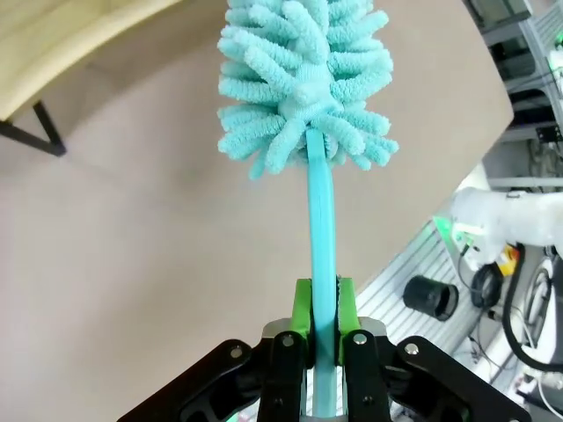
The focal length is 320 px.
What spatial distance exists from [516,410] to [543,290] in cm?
107.1

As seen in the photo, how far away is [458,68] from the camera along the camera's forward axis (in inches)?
20.05

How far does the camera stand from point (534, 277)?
751mm

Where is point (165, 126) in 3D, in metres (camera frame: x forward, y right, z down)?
(0.337, -0.133, -0.101)

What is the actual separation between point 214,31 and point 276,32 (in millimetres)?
280

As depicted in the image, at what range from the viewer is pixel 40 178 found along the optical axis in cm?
28.4

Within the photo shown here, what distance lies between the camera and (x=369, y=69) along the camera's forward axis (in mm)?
135

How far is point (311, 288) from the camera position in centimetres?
12.5

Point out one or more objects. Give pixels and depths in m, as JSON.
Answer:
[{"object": "shelf board", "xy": [53, 36], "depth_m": 0.152}]

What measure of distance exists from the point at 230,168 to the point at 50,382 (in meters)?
0.368

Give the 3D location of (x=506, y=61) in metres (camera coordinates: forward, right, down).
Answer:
(1.590, 1.501, -1.038)

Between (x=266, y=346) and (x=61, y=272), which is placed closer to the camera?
(x=266, y=346)

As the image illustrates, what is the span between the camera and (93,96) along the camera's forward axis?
0.989 feet

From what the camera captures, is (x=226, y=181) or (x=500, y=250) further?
(x=500, y=250)

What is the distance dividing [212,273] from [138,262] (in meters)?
0.088

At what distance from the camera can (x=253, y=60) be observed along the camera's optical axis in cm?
11.9

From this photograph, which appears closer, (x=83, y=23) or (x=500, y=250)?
(x=83, y=23)

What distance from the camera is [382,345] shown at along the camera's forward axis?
102mm
